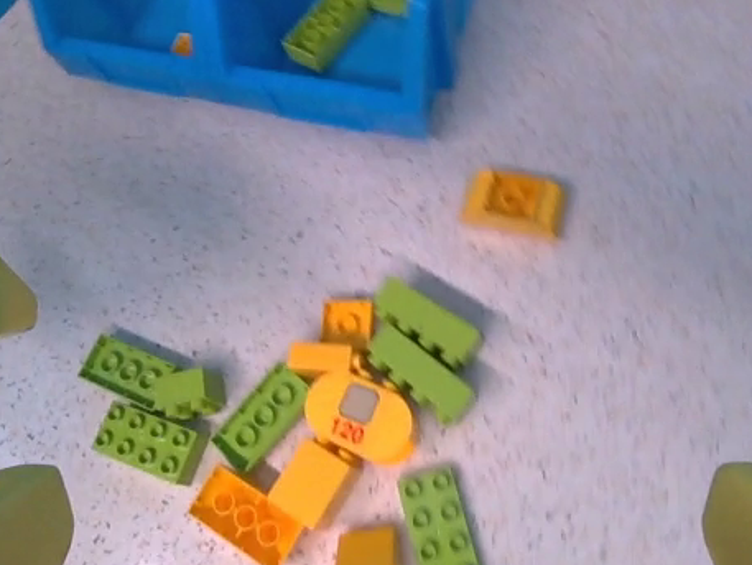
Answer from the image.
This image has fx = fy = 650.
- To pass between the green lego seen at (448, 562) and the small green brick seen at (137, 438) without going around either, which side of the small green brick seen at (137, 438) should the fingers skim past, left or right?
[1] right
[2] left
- [1] right
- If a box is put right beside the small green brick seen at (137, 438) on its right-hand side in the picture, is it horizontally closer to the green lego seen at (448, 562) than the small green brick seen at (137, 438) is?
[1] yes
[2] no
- [1] yes
